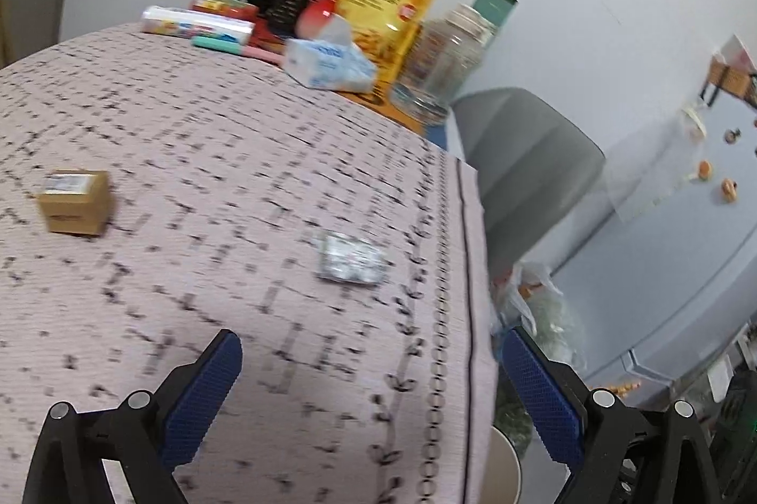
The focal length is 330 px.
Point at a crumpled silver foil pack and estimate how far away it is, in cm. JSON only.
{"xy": [352, 258], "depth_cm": 21.0}
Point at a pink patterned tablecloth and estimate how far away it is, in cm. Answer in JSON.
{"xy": [211, 138], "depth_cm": 26.6}
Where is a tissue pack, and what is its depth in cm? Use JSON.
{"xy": [328, 64], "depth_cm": 42.3}
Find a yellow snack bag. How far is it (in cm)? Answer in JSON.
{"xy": [387, 0], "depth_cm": 51.9}
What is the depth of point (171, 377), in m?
0.07
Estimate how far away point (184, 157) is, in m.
0.23
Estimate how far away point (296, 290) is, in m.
0.20
